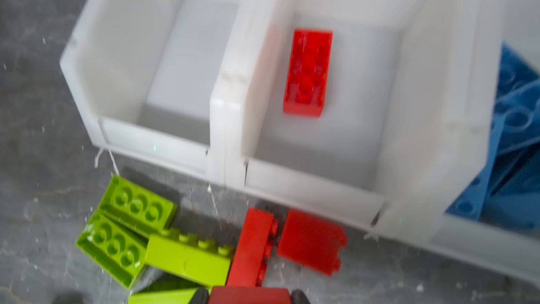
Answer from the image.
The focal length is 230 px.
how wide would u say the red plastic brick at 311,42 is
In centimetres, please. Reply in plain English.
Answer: Width-wise, the red plastic brick at 311,42 comes in at 3.1 centimetres.
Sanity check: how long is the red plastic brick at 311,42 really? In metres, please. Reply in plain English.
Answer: Tip to tip, the red plastic brick at 311,42 measures about 0.066 metres.
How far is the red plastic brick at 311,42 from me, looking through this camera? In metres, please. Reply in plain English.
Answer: Measured from the camera, the red plastic brick at 311,42 is 0.190 metres away.
